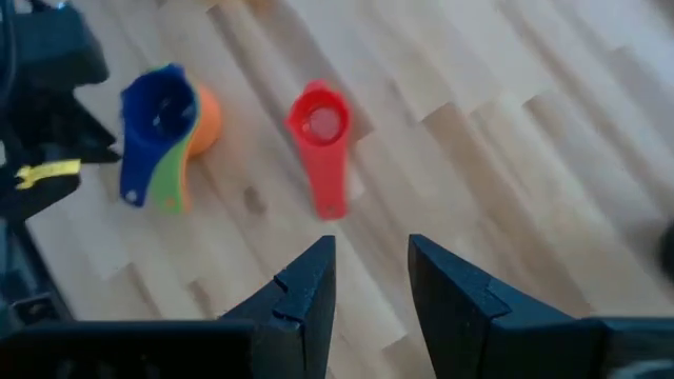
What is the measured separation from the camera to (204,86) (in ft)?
1.281

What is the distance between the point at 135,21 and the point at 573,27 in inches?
19.40

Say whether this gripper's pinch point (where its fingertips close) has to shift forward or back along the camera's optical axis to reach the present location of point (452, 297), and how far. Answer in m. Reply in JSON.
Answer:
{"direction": "back", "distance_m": 0.036}

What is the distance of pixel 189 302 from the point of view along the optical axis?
0.374 m

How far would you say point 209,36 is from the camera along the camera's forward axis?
1.295ft

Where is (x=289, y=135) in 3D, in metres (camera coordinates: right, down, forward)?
(-0.061, -0.062, 0.374)

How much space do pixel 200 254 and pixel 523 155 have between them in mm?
358

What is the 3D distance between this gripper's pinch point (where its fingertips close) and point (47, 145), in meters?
0.261

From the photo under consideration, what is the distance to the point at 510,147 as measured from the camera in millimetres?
344

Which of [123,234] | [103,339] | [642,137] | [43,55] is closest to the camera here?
[103,339]

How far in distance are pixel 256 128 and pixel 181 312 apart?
219 mm

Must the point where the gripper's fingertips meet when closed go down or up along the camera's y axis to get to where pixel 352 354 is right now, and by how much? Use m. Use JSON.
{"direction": "down", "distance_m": 0.148}

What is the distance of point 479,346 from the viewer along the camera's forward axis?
63 mm

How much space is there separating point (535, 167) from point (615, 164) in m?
0.074

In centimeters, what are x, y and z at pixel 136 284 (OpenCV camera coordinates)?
(-23.6, 10.5, 38.3)

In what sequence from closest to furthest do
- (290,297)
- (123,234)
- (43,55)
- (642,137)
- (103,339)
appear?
(103,339), (290,297), (43,55), (642,137), (123,234)

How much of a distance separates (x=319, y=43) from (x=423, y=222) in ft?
0.741

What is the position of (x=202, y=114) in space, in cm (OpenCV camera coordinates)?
(-13.9, -7.6, 33.1)

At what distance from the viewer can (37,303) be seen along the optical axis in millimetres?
364

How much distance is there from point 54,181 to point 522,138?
15.66 inches

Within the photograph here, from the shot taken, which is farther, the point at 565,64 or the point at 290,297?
the point at 565,64

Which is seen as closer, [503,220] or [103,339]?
[103,339]

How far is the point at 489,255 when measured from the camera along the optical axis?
1.112 feet

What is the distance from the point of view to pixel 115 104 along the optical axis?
403 millimetres

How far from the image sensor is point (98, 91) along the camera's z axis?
408 millimetres

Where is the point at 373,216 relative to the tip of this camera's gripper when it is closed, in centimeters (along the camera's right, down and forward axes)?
(1.9, 0.7, 24.7)

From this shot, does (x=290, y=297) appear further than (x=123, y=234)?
No
